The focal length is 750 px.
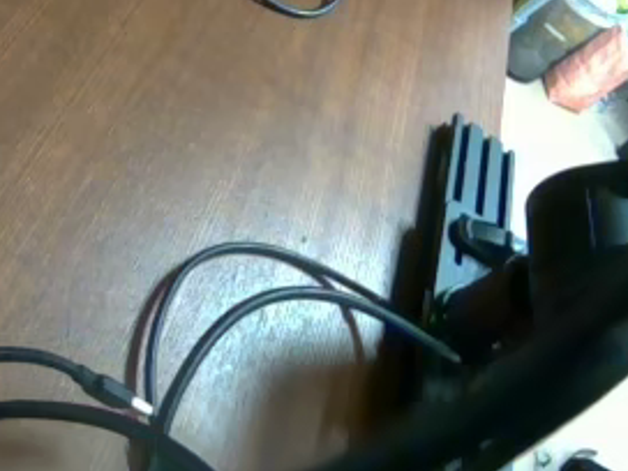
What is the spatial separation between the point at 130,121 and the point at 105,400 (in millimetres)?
172

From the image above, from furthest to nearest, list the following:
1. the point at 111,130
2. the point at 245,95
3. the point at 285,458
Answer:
the point at 245,95 → the point at 111,130 → the point at 285,458

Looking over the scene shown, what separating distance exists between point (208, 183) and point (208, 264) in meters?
0.055

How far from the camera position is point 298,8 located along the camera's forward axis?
22.99 inches

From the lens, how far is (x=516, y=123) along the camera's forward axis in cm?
235.4

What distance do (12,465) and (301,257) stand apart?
0.696ft

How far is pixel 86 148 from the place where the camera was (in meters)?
0.410

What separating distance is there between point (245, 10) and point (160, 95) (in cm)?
12.4

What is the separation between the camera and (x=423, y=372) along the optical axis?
45.1 centimetres

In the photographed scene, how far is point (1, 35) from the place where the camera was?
41.3 cm

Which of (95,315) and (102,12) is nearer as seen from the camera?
(95,315)

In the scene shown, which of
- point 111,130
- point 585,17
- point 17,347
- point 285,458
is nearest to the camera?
point 17,347

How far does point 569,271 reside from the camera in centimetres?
37.3

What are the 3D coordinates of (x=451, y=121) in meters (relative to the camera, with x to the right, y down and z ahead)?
(0.103, -0.088, 0.599)

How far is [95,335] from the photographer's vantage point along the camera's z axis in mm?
363

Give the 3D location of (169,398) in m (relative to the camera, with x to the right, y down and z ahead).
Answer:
(-0.073, 0.081, 0.370)

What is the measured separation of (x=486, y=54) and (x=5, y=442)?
55.0cm

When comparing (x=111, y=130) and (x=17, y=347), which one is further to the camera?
(x=111, y=130)

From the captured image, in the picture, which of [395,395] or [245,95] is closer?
[395,395]

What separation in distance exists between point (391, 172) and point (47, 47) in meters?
0.255

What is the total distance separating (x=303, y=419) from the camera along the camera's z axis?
0.412 meters

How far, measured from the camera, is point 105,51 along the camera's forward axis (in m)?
0.451

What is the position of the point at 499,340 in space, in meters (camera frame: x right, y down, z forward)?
(0.100, 0.058, 0.435)
